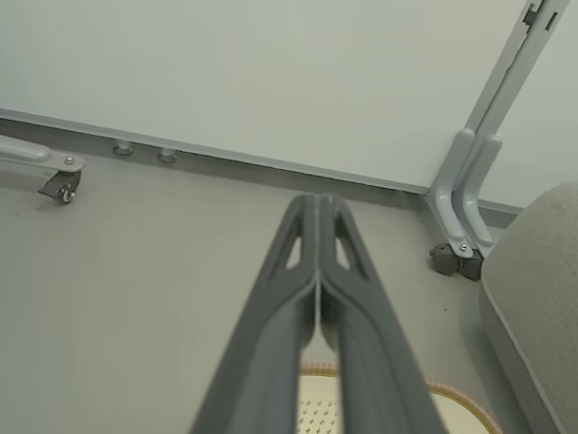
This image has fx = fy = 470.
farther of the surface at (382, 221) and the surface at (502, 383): surface at (382, 221)
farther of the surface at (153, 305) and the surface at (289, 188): surface at (289, 188)
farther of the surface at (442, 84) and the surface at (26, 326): surface at (442, 84)
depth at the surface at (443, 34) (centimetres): 81.7
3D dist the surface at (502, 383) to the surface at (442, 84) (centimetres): 53.9
